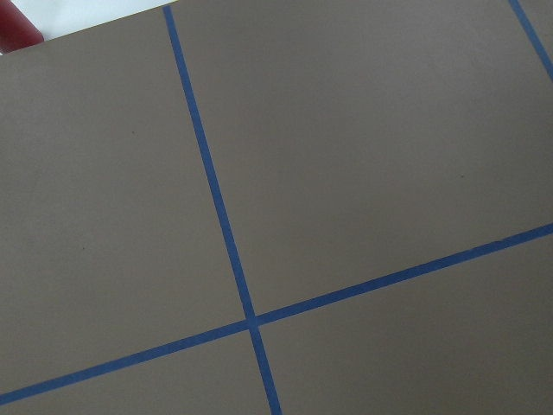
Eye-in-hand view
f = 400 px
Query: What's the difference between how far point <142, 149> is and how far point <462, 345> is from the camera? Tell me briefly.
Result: Roughly 0.070 metres.
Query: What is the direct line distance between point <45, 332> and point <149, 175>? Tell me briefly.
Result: It's about 0.198 metres.
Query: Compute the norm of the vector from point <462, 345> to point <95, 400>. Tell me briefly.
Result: Just about 0.369 metres.
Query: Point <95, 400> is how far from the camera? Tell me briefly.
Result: Point <95, 400> sits about 0.402 metres away.
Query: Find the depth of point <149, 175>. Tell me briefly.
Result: Looks like 0.455 metres.
